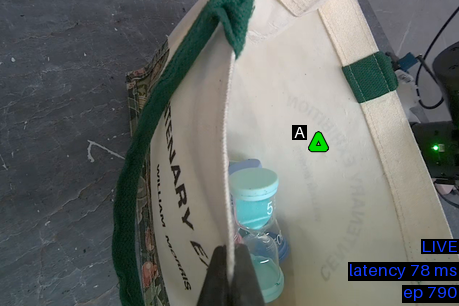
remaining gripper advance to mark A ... 15.8 centimeters
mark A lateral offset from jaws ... right 9.1 centimeters
